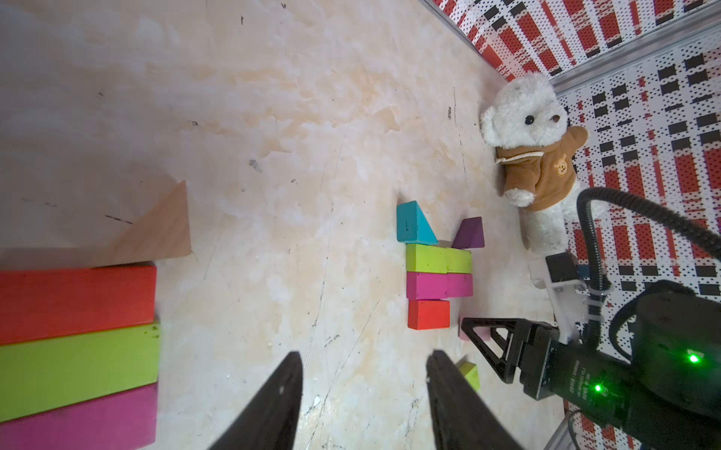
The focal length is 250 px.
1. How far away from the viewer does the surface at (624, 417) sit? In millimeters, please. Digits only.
209
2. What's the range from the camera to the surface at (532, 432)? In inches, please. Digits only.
17.7
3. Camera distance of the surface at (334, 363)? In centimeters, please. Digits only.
22.3
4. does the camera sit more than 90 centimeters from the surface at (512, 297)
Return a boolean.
false
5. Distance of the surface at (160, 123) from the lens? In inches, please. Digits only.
6.4
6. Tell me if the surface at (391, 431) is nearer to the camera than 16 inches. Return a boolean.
true
